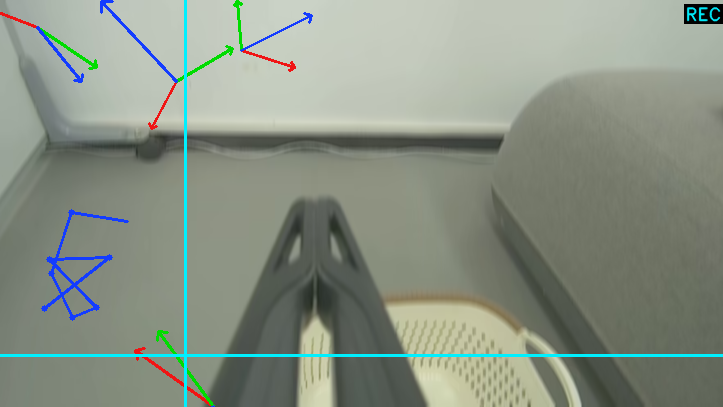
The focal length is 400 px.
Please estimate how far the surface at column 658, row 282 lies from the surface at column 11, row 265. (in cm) 88.7 cm
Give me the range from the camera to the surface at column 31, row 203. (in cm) 66.4 cm
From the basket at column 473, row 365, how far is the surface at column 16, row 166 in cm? 80.4 cm
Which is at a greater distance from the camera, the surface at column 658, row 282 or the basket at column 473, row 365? the basket at column 473, row 365
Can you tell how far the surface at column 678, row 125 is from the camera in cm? 51.5 cm
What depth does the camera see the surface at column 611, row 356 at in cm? 52.7 cm
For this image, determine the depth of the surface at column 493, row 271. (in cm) 74.2 cm
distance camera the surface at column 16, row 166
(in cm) 61.5 cm
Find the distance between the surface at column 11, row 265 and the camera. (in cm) 56.9 cm
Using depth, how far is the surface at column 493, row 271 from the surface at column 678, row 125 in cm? 34.5 cm
